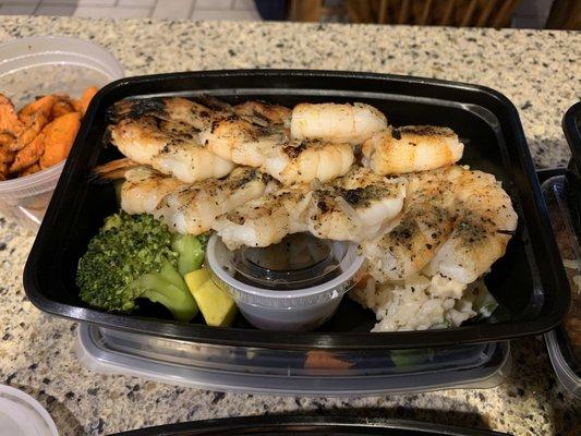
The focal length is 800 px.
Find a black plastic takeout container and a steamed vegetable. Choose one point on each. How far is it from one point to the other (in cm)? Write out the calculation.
Black plastic takeout container: pixel (351, 327), depth ≈ 37.5 cm
Steamed vegetable: pixel (137, 266), depth ≈ 36.3 cm
Difference in the image plane ≈ 10.2 cm
Depth difference = 37.5 − 36.3 = 1.2 cm
Total distance = √(difference in the image plane² + depth difference²) = √(10.2² + 1.2²) = 10.3 cm
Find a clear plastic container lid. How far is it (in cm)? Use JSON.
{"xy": [291, 366], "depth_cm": 35.3}
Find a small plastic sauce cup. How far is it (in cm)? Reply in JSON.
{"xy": [286, 279], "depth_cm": 35.0}
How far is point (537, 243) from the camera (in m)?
0.343
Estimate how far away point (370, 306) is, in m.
0.367
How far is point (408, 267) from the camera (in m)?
0.338
